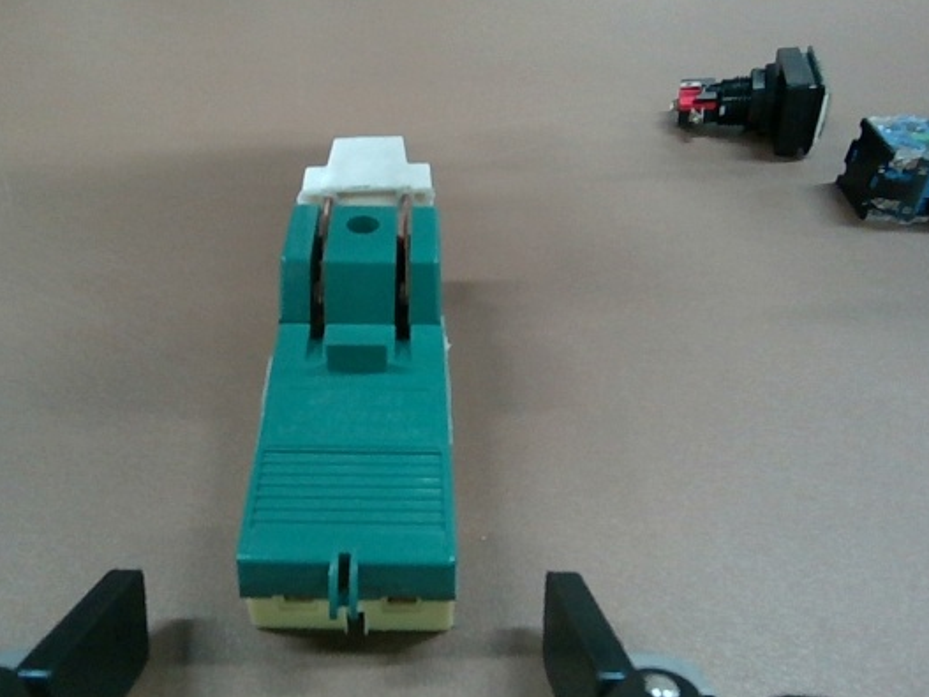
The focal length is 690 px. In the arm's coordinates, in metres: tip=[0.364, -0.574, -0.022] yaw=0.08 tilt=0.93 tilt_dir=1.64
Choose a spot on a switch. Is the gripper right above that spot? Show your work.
Switch: pixel (353, 454)
Where the gripper would land: (346, 613)
Gap right in the picture ≈ 0.003 m
Gap up in the picture ≈ 0.017 m
Picture right, in the arm's axes = (cos(yaw), sin(yaw)) = (cos(0.08), sin(0.08)) = (0.997, 0.080)
Picture up, in the arm's axes = (-sin(yaw), cos(yaw)) = (-0.080, 0.997)
Move = gap right × picture right + gap up × picture up = 0.003 × (0.997, 0.080) + 0.017 × (-0.080, 0.997) = (0.002, 0.017) m
Target = tip + move = (0.364, -0.574) + (0.002, 0.017) = (0.366, -0.557) m
Length of the move = √(0.002² + 0.017²) = 0.017 m
Lined up (within 0.02 m)? 0.017 < 0.02, so yes
